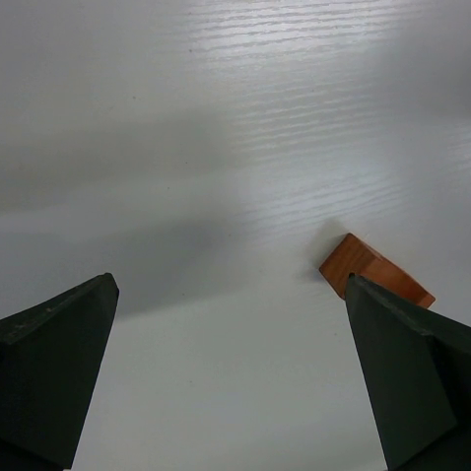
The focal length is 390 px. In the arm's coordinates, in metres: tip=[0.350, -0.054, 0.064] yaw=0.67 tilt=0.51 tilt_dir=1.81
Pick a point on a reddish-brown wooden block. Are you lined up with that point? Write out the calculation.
Reddish-brown wooden block: at (353, 256)
Spot straight below the gripper: (207, 227)
Gap right in the picture: about 0.078 m
Gap up in the picture: about -0.020 m
Picture right, in the arm's axes = (cos(yaw), sin(yaw)) = (cos(0.67), sin(0.67)) = (0.784, 0.621)
Picture up, in the arm's axes = (-sin(yaw), cos(yaw)) = (-0.621, 0.784)
Move = gap right * picture right + gap up * picture up = 0.078 * (0.784, 0.621) + (-0.020) * (-0.621, 0.784) = (0.074, 0.033) m
New position = tip + move = (0.350, -0.054) + (0.074, 0.033) = (0.424, -0.021) m
Length of the move = sqrt(0.074^2 + 0.033^2) = 0.081 m
Lined up (within 0.02 m)? 0.081 >= 0.02, so no
